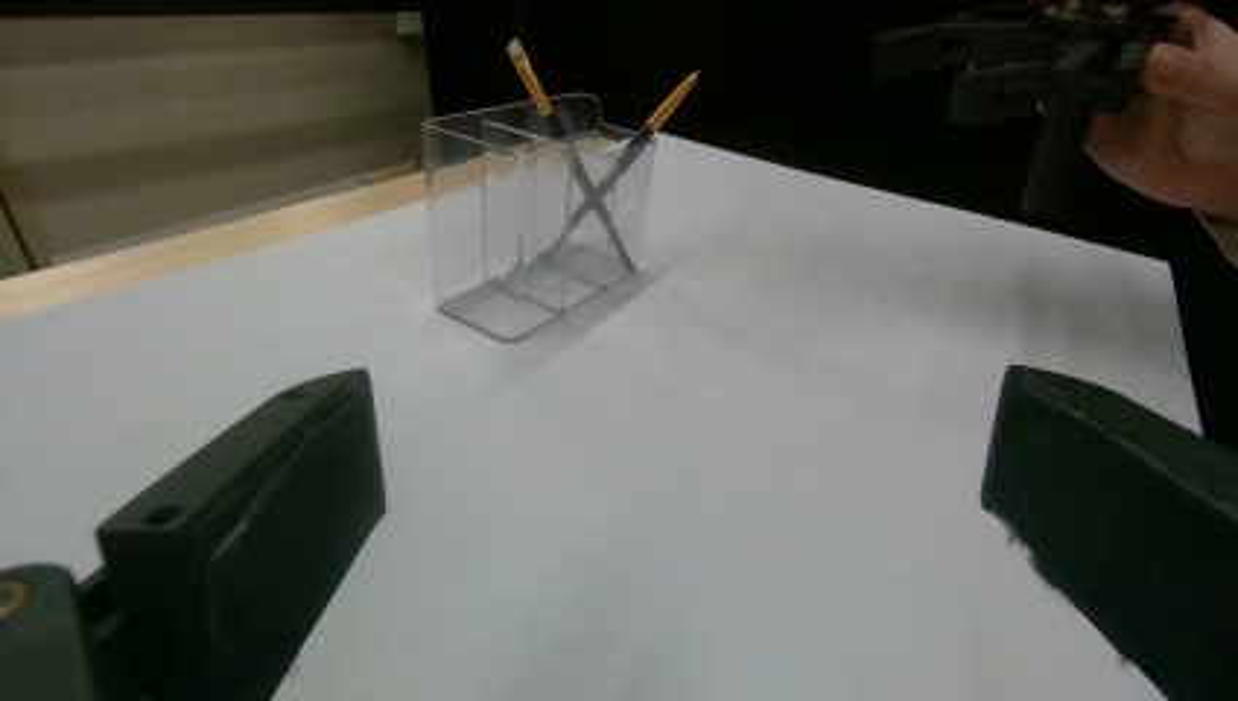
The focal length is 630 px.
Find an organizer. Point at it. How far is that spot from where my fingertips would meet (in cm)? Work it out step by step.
Where the fingertips would meet: at (677, 387), depth ≈ 11.2 cm
Organizer: at (538, 197), depth ≈ 29.4 cm
Forward = object depth - fingertip depth = 29.4 - 11.2 = 18.2 cm
Right of the fingertips ≈ -4.7 cm
Down from the fingertips ≈ -7.8 cm
Total distance = √(forward² + right² + down²) = √(18.2² + (-4.7)² + (-7.8)²) = 20.4 cm
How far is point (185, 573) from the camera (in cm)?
5.4
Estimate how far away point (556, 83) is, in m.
1.405
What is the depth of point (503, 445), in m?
0.262
